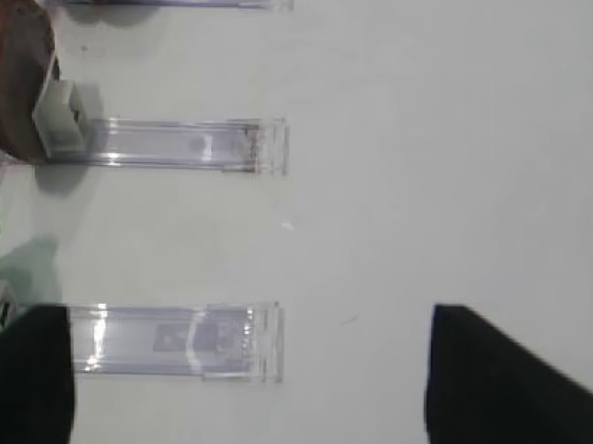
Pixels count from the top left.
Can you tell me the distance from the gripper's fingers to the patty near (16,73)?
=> 28.3 cm
